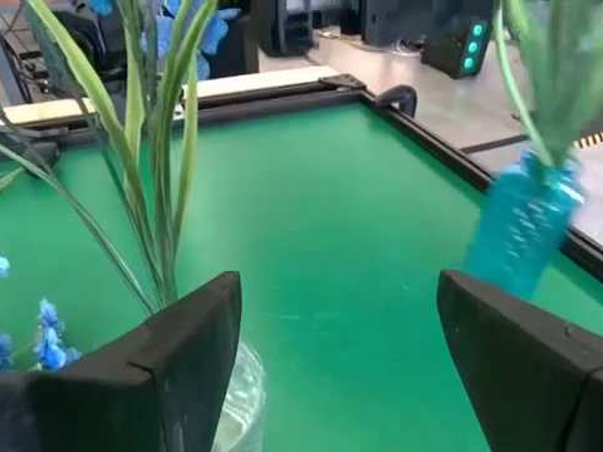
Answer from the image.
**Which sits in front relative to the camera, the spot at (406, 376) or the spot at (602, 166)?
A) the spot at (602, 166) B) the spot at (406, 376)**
B

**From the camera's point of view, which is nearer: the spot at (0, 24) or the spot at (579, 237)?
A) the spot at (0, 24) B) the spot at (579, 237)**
B

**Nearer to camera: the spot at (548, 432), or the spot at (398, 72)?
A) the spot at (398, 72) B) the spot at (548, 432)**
B

